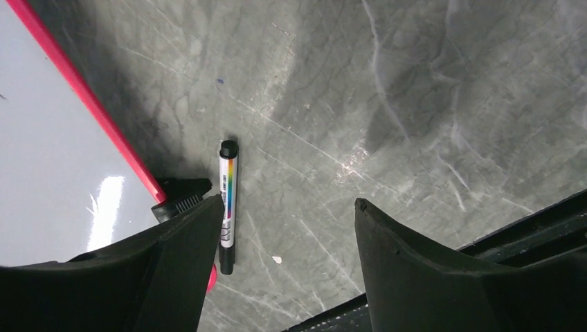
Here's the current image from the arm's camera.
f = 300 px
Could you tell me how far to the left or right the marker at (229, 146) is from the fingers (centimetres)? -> 3.6 cm to the left to line up with the marker at (229, 146).
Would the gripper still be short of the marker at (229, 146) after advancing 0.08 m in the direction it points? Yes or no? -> no
